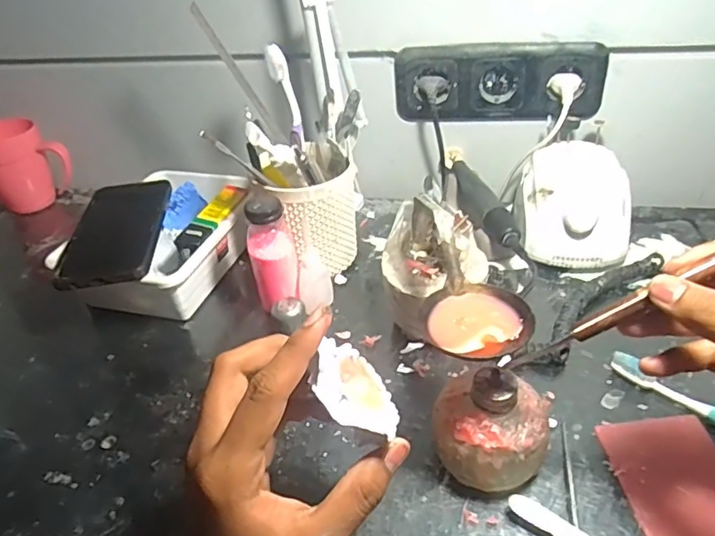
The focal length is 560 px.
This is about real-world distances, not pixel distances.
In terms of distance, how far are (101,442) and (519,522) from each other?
30.5 cm

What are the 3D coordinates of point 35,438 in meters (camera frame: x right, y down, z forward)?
(-0.241, 0.128, 0.432)

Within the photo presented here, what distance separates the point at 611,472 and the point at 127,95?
0.654 m

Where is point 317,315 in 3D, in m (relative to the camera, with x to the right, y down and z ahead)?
(-0.020, 0.024, 0.288)

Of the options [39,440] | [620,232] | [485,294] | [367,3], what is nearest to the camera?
[485,294]

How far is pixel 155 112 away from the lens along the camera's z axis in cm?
69.4

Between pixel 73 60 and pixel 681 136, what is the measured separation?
0.709 meters

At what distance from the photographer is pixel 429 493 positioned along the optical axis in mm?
368

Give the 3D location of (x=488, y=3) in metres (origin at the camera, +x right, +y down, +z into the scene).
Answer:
(0.162, -0.327, 0.682)

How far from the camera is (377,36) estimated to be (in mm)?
697

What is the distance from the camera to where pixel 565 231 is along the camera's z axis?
51.9 cm

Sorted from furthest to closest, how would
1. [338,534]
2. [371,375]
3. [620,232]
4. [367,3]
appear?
[367,3]
[620,232]
[371,375]
[338,534]

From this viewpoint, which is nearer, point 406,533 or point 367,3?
point 406,533

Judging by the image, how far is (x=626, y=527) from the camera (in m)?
0.336

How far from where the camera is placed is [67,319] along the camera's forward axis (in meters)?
0.544

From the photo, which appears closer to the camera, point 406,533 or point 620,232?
point 406,533

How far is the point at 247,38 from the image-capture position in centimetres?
60.9

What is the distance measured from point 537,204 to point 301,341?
0.339m

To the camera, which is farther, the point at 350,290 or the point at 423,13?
the point at 423,13

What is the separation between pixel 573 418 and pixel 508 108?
350 millimetres

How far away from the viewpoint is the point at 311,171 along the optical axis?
480mm

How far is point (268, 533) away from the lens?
0.265 m

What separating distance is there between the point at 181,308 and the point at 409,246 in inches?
8.47
